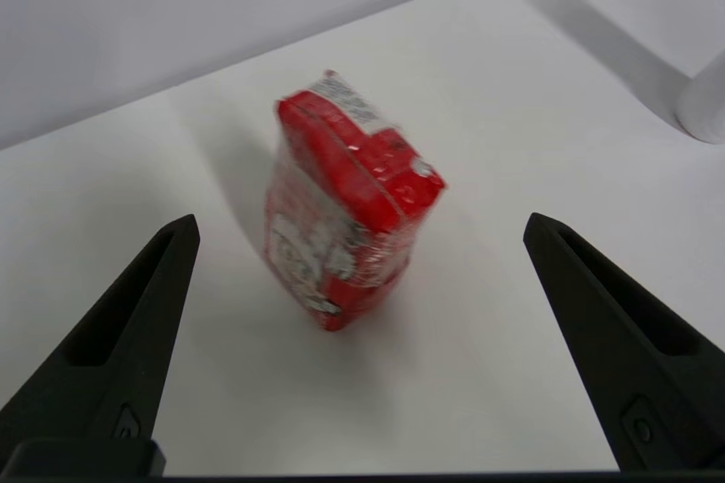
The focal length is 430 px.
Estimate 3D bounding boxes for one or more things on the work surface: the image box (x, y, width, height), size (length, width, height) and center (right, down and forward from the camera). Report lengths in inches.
1. red plastic package: [265, 71, 180, 260]; [2.2, 1.4, 3.4]; [-0.5, -0.1, 6.1] in

